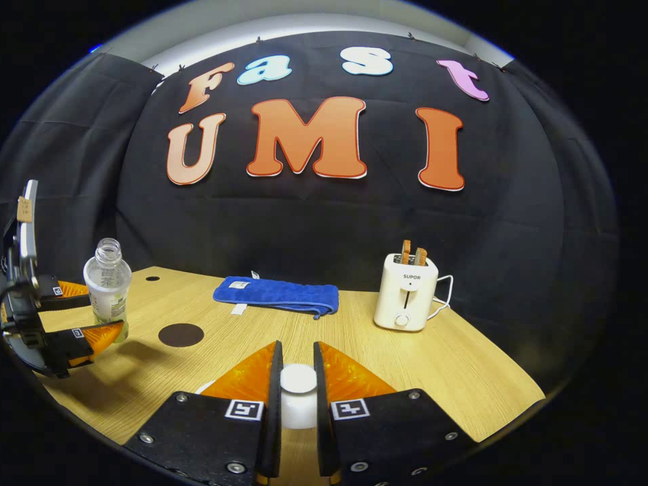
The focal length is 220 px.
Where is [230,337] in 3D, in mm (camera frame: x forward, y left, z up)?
(330, 165, -197)

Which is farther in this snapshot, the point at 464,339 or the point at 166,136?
the point at 166,136

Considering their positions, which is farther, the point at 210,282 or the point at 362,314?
the point at 210,282

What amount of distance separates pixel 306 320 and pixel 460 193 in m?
0.527

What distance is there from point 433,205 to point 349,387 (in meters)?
0.533

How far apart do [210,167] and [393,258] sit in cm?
61.5

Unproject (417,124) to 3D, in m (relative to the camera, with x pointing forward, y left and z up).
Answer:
(0.469, -0.271, 0.366)

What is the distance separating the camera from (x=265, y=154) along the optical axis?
553 millimetres

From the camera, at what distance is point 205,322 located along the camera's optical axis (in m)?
0.363

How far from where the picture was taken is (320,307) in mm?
471

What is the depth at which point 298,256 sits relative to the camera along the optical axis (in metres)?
0.598

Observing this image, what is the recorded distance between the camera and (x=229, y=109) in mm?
554

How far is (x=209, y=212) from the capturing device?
60.1 cm

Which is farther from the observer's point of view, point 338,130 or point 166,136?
point 166,136

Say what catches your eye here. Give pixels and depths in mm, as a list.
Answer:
- white teacup lid (298,388): 89 mm
- white toaster (405,291): 374 mm
- dark round coaster (181,335): 299 mm
- table (435,378): 230 mm
- blue towel (276,296): 501 mm

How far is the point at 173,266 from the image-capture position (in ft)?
2.150

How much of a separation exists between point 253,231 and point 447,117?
27.65 inches

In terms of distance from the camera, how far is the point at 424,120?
18.17 inches
